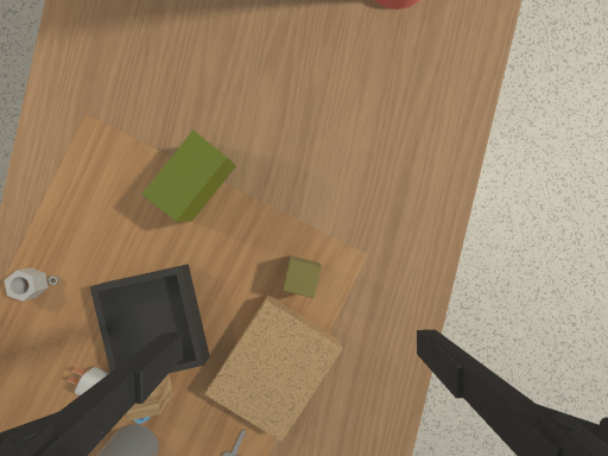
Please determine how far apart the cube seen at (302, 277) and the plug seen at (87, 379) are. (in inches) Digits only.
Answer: 11.0
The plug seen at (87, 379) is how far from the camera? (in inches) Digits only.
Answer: 12.3
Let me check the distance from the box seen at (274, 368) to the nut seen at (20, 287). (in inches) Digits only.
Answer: 12.7
